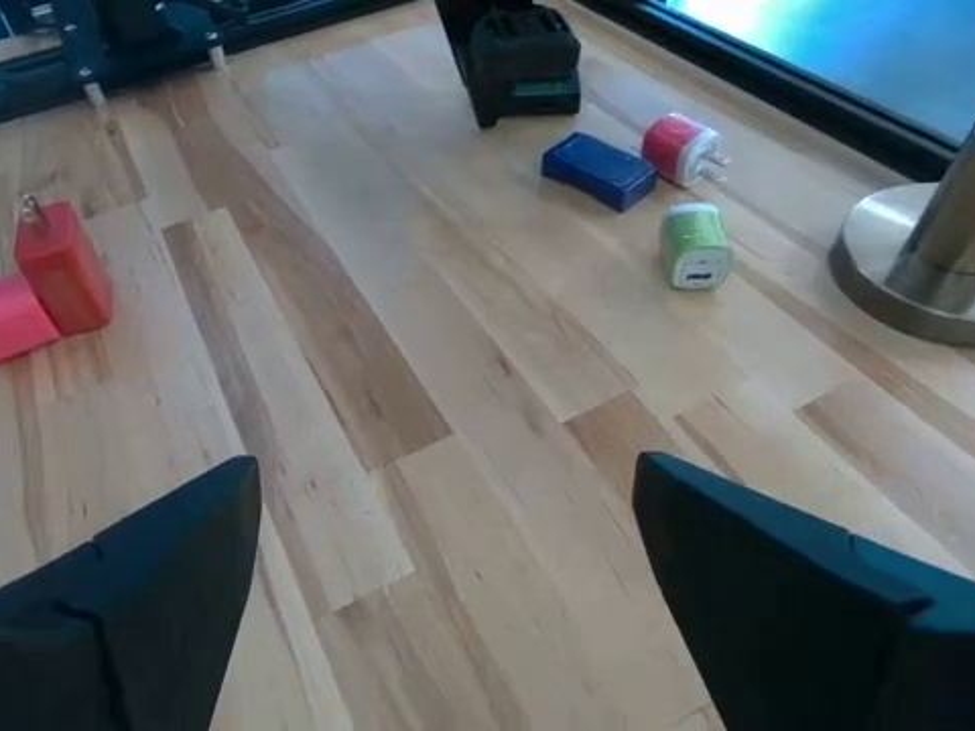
Query: Suppose the red block located at (57, 260) gets packed so it sits right over the blue block located at (586, 163). In the photo, does the red block located at (57, 260) move right or left? Format: JSON
Result: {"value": "right"}
Query: To set a block down between the blue block located at (586, 163) and the red block located at (57, 260) in the image, which side of the blue block located at (586, 163) should it go on, right or left? Format: JSON
Result: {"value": "left"}
